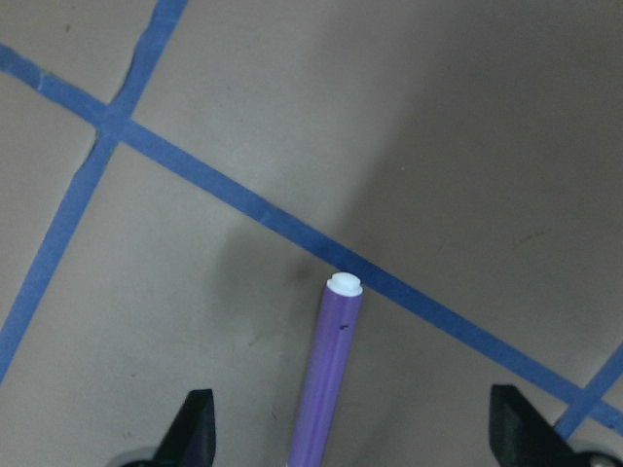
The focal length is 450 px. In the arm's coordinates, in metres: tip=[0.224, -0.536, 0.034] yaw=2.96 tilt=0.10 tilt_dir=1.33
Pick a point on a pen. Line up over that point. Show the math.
Pen: pixel (326, 378)
Where the gripper would land: (344, 354)
Error right in the picture ≈ -0.008 m
Error up in the picture ≈ -0.013 m
Picture right, in the arm's axes = (cos(yaw), sin(yaw)) = (cos(2.96), sin(2.96)) = (-0.984, 0.181)
Picture up, in the arm's axes = (-sin(yaw), cos(yaw)) = (-0.181, -0.984)
Move = error right × picture right + error up × picture up = -0.008 × (-0.984, 0.181) + (-0.013) × (-0.181, -0.984) = (0.010, 0.011) m
Goal = tip + move = (0.224, -0.536) + (0.010, 0.011) = (0.234, -0.525) m
Length of the move = √(0.010² + 0.011²) = 0.015 m
Already lined up (within 0.02 m)? 0.015 < 0.02, so yes
